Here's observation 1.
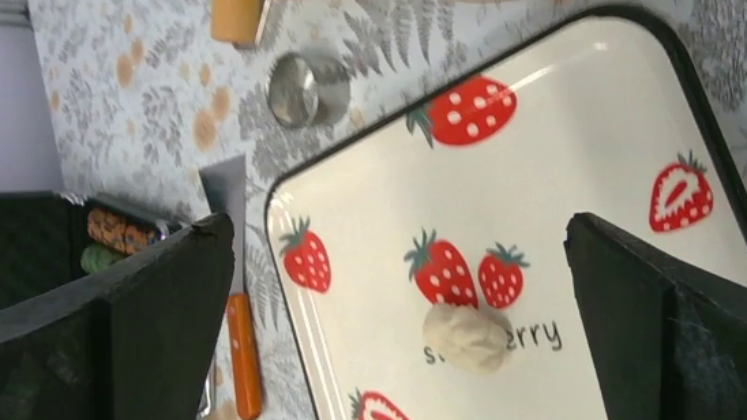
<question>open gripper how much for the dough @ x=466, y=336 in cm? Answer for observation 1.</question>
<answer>3.6 cm</answer>
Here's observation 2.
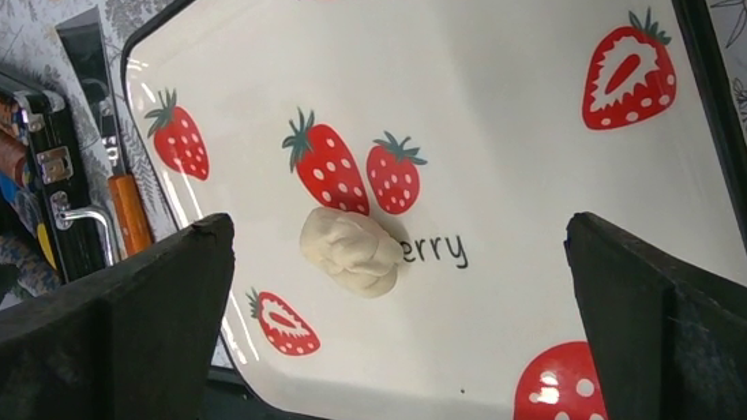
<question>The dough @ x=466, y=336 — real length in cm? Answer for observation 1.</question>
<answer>5.6 cm</answer>
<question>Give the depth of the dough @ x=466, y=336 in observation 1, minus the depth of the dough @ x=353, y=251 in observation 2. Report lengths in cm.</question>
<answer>7.9 cm</answer>
